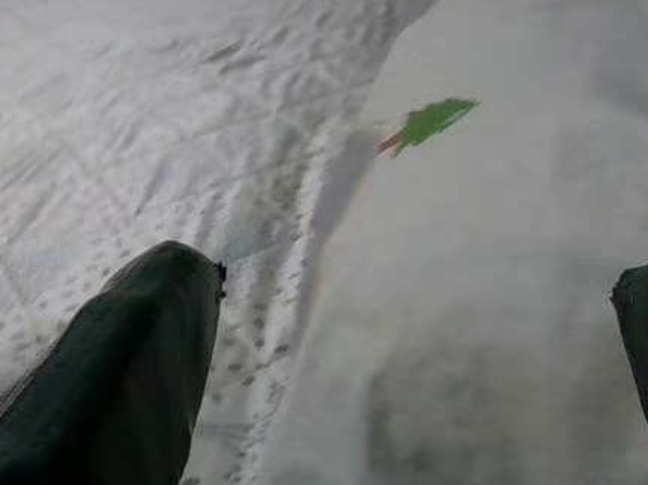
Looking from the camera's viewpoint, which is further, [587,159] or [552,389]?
[587,159]

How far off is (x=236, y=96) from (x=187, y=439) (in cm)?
64.7

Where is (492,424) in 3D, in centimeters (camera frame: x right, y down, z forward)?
(6.4, 6.9, 23.0)

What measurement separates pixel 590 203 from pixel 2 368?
1.149ft

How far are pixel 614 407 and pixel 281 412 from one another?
144 millimetres

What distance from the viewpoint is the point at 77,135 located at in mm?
647

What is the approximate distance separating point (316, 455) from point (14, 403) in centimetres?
21.7

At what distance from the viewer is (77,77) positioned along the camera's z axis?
0.783 metres

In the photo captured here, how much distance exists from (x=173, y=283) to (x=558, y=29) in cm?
30.2

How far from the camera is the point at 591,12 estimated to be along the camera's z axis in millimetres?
324

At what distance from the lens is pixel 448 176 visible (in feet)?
0.903

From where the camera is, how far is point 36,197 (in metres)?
0.552

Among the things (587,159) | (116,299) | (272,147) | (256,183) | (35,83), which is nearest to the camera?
(116,299)

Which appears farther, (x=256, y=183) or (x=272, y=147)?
(x=272, y=147)

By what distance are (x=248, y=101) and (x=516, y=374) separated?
0.535 m

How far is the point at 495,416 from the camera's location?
22.8 centimetres

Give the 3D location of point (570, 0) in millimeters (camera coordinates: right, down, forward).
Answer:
(142, -140, 344)

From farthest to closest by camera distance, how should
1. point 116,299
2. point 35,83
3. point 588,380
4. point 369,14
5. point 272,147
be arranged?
point 369,14, point 35,83, point 272,147, point 588,380, point 116,299

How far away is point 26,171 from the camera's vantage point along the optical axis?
591mm

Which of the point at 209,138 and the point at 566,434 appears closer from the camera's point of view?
the point at 566,434

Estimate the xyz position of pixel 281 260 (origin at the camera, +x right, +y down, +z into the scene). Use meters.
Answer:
(-0.031, 0.013, 0.458)

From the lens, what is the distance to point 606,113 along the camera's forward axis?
9.93 inches

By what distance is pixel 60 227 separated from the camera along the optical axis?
51.1 centimetres
